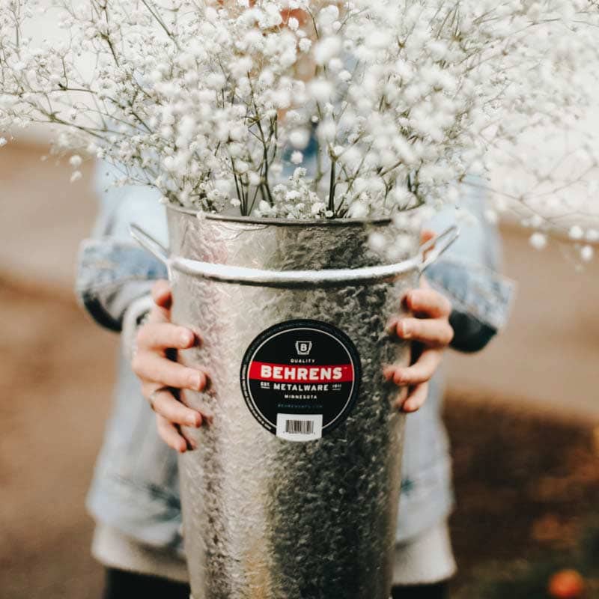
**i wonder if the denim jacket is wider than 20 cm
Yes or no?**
yes

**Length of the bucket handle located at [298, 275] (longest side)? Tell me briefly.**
Around 22.2 cm long.

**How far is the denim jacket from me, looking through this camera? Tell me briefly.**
Estimated at 125.5 cm.

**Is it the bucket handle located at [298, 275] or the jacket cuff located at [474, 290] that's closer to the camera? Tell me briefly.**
the bucket handle

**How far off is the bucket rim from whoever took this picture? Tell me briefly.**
The depth is 81.5 cm.

